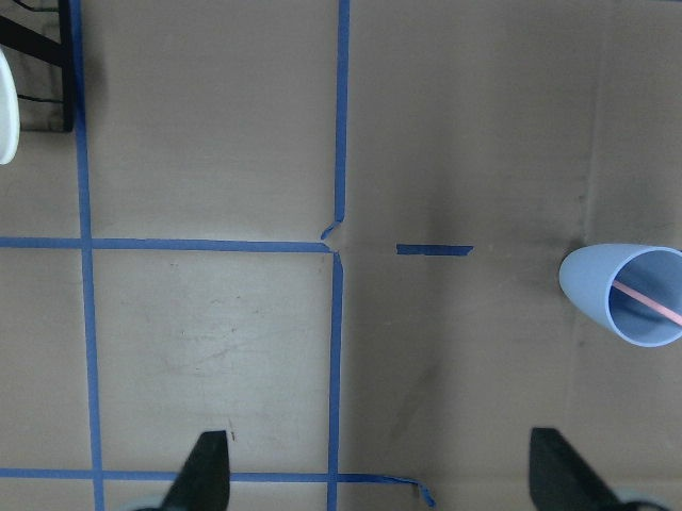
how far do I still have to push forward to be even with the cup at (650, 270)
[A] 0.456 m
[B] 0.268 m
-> [B]
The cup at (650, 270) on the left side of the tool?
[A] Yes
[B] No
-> [B]
